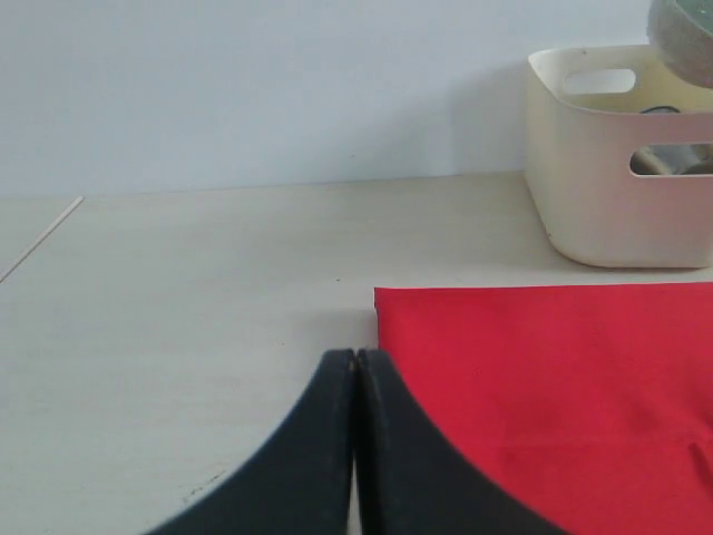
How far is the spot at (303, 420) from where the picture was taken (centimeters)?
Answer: That's 8.5 cm.
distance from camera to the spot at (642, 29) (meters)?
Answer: It's roughly 0.586 m from the lens.
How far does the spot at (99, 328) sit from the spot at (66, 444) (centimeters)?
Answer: Estimated: 12.2 cm.
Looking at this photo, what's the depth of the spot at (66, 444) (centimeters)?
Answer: Roughly 35.8 cm.
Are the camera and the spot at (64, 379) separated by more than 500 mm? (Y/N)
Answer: N
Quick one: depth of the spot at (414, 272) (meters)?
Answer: It's 0.498 m away.
